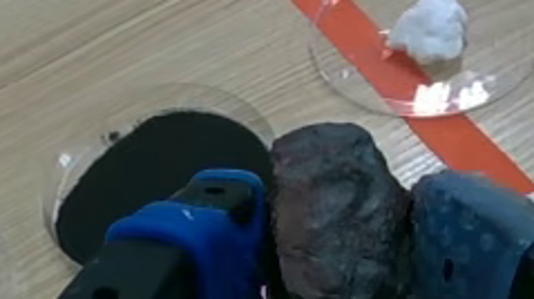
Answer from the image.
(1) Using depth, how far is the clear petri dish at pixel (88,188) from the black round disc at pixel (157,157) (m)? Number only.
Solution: 0.029
